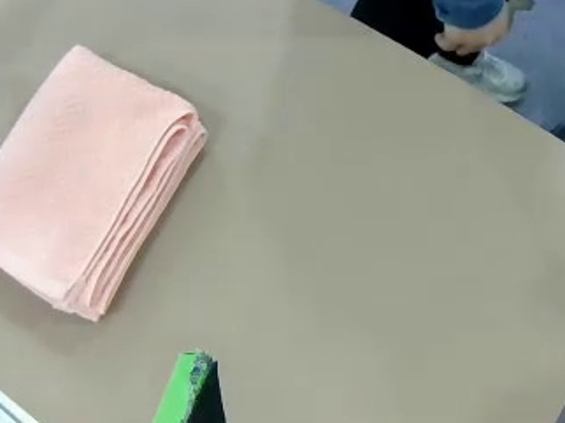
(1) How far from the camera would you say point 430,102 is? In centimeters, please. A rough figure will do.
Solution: ~73cm
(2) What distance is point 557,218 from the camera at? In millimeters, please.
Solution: ~686mm
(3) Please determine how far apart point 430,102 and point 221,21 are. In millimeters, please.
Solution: ~275mm
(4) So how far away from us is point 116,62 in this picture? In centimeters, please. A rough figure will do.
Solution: ~76cm
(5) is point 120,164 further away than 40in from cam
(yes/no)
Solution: no
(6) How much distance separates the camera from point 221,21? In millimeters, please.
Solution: ~765mm
